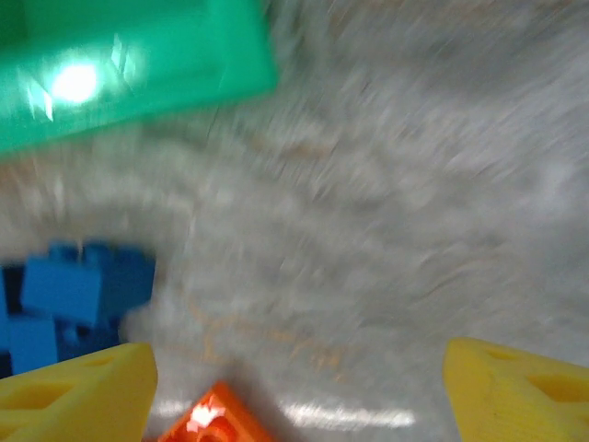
1. Under 25 centimetres from the camera, the surface at (x=21, y=40)? True or false?
True.
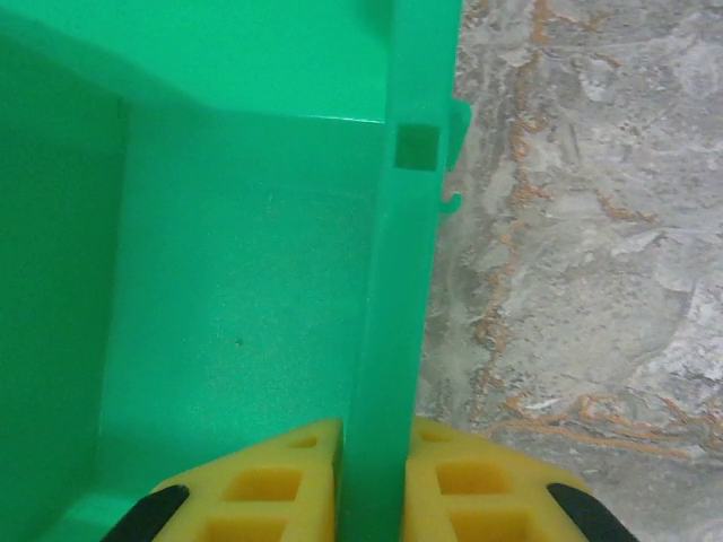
2. Under 3 centimetres from the camera, the surface at (x=441, y=63)? True or false?
False.
